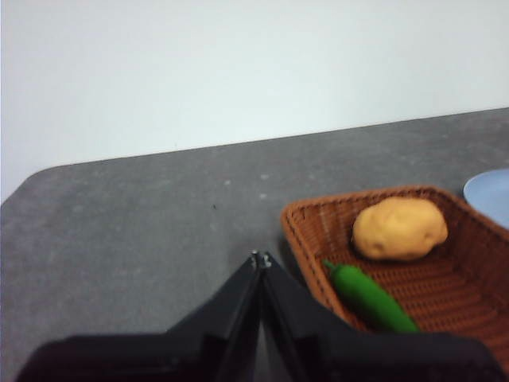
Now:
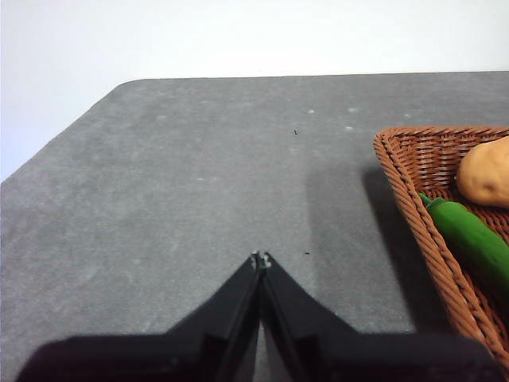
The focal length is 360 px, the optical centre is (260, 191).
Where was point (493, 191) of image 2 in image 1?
[381, 249]
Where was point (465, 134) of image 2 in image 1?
[354, 199]
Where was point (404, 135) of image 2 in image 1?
[305, 208]
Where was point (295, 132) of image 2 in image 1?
[214, 207]
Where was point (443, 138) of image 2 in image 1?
[337, 205]
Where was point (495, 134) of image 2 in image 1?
[378, 196]
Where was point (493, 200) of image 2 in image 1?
[383, 256]
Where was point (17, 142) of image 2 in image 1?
out of view
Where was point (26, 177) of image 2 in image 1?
out of view
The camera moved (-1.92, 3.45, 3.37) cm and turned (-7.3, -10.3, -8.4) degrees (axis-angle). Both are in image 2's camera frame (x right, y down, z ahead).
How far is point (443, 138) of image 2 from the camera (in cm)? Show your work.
Match in image 1: (337, 205)
Lens distortion: small
Corrected for the turn = (337, 205) rotated by (7.3, 10.3, 8.4) degrees = (409, 175)
Shift in y = 175 - 138 = 37 px
Pixels from centre = 175 - 191 = -16 px
Depth = (focal length × move down - pixels from centre × move ahead) / shift = (360 × 3.45 - (-16) × 3.37) / 37 = (1242 - (-53.92)) / 37 = 1295.92 / 37 = 35.0 cm
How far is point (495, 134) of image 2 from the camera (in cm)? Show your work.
Match in image 1: (378, 196)
Lens distortion: small
Corrected for the turn = (378, 196) rotated by (7.3, 10.3, 8.4) degrees = (457, 172)
Shift in x = 457 - 495 = -38 px
Pixels from centre = 457 - 260 = 197 px
Depth = (focal length × move right - pixels from centre × move ahead) / shift = (360 × (-1.92) - 197 × 3.37) / (-38) = (-691.2 - 663.89) / (-38) = -1355.09 / (-38) = 35.7 cm
